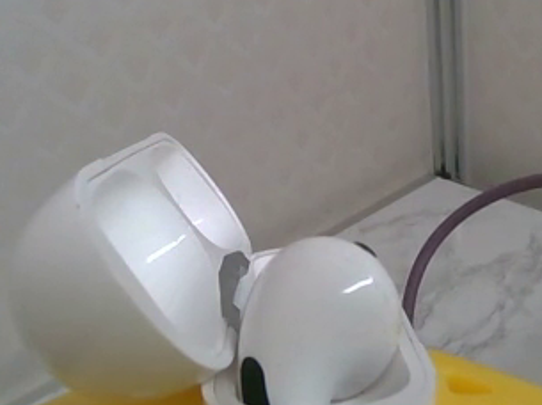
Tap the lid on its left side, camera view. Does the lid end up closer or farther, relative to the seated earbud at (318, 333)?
closer
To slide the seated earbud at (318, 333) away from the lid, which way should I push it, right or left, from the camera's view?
right
